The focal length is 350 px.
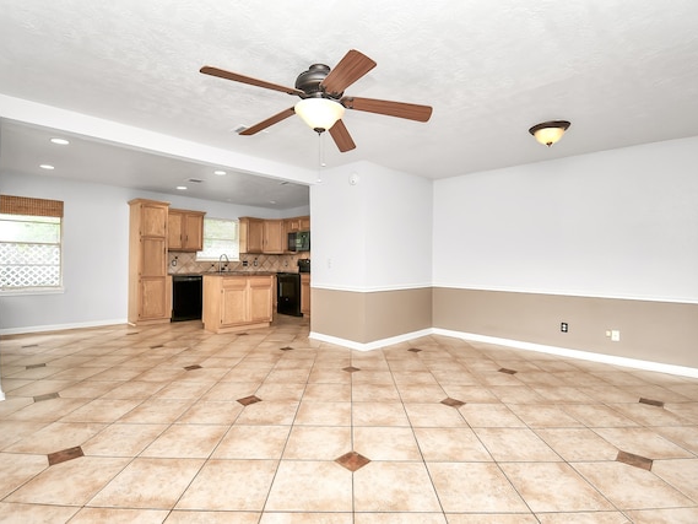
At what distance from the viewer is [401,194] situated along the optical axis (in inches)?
198

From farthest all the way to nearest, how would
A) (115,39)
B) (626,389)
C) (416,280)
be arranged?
(416,280) → (626,389) → (115,39)

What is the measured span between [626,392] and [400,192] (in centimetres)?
339

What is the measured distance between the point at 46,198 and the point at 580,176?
790 cm

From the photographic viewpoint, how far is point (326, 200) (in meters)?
5.03

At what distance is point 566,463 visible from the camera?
6.51 ft

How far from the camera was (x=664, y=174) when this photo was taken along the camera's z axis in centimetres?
377

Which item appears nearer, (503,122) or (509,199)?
(503,122)

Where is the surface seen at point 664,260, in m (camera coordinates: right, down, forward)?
(3.44, -0.01, 3.77)

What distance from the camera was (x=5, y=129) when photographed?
3.63 m

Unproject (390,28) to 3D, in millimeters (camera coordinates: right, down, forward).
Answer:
(241, -1340, 1985)

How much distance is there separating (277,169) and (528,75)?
3.14 metres

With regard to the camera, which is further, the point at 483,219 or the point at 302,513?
the point at 483,219

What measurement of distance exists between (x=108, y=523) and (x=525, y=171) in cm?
529

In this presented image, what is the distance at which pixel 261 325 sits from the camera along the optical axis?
606 centimetres

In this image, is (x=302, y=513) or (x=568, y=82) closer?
(x=302, y=513)

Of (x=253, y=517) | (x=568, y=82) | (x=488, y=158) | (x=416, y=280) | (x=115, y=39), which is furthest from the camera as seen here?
(x=416, y=280)

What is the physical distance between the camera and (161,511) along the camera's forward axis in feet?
5.17

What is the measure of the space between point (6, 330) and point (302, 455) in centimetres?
594

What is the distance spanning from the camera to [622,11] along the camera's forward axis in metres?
1.86

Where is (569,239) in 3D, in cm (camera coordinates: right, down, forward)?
(280, -28, 437)

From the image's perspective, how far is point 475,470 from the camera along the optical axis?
1.92 meters

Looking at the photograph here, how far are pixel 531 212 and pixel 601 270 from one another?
1.09m
